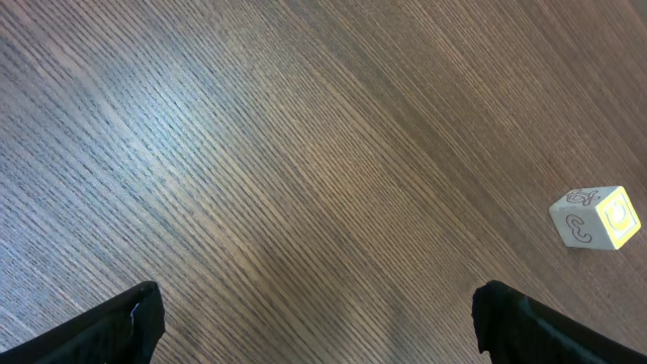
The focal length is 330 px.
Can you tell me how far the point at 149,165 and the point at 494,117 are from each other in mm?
220

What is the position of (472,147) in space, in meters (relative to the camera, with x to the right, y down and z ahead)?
(0.099, -0.024, 0.220)

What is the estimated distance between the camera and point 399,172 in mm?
200

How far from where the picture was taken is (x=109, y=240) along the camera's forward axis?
14.8cm

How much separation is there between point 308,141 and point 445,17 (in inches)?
5.41

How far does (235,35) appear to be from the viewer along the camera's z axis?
7.04 inches

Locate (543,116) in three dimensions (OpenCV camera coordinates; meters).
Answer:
(0.164, -0.050, 0.244)

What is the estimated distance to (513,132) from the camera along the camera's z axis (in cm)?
23.2

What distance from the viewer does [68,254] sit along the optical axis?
0.14m

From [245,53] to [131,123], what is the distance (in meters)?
0.07

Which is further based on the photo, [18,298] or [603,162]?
[603,162]

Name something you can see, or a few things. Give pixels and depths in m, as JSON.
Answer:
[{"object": "yellow-faced cube", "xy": [595, 217], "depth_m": 0.202}]

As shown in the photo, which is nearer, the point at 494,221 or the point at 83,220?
the point at 83,220

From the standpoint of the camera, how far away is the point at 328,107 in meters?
0.19

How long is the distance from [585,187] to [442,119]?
5.24 inches

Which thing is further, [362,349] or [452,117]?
[452,117]

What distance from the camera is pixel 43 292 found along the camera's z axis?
13.8 cm

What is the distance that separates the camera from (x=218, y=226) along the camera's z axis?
0.532 ft
